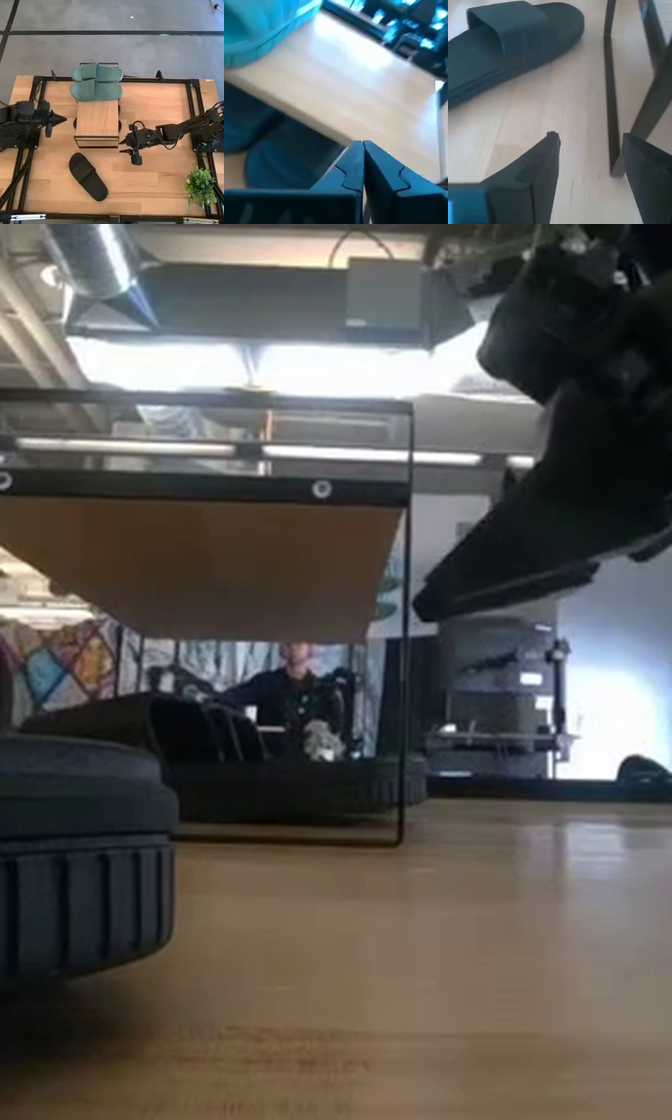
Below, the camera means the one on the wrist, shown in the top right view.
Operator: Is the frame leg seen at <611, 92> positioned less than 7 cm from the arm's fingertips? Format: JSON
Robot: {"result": false}
